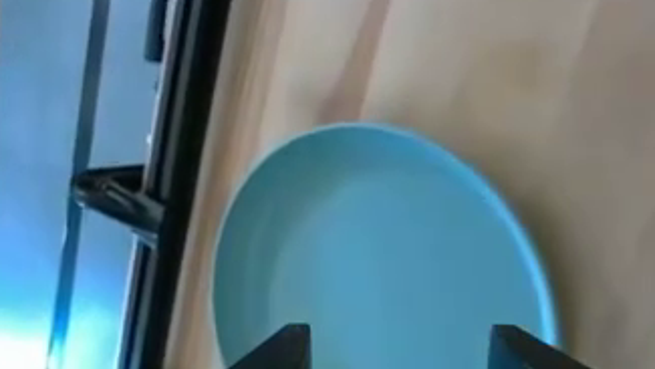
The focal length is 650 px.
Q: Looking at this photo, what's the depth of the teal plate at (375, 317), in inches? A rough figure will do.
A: approximately 12 in
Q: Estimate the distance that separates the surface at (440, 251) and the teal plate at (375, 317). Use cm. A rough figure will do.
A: approximately 5 cm
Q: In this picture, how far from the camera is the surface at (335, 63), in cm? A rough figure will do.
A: approximately 32 cm
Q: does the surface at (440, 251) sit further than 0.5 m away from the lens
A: no
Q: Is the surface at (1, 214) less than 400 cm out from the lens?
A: yes
